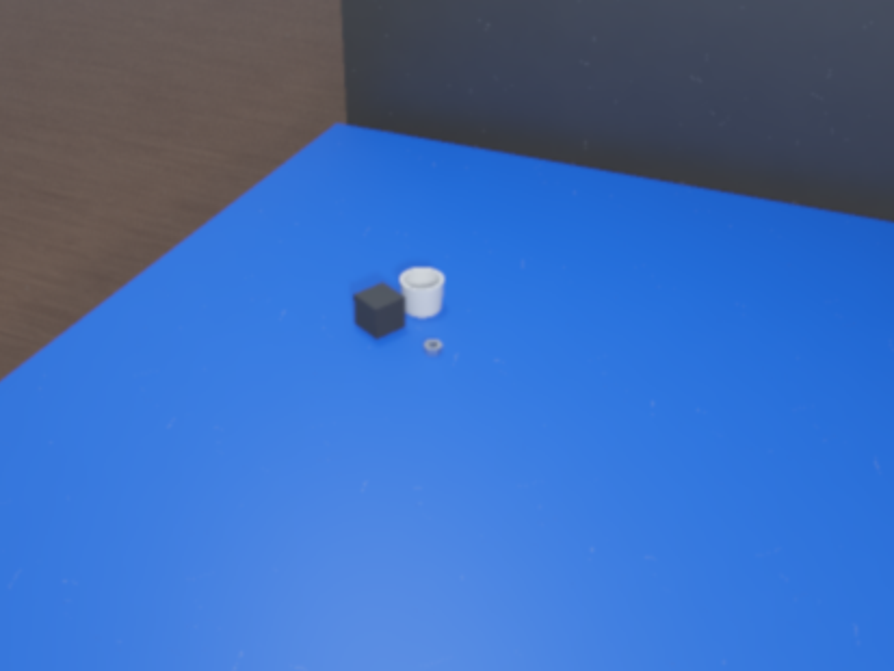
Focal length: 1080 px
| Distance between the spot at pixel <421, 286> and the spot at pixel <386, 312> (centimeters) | 8 |
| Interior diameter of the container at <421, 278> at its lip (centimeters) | 4 |
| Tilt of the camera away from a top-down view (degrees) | 56 |
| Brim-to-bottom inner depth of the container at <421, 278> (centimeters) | 3 |
